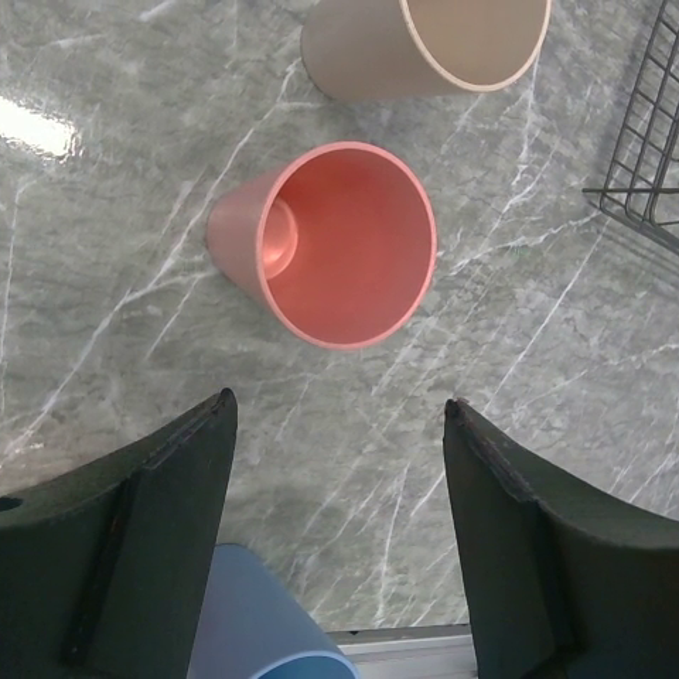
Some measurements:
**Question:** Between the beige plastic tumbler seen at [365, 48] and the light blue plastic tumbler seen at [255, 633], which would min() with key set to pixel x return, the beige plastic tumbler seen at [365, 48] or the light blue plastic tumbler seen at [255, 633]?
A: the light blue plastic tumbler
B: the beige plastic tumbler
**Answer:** A: the light blue plastic tumbler

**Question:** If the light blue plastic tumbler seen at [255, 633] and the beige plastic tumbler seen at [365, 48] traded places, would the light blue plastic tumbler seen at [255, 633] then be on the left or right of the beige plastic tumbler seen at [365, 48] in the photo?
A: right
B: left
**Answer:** A: right

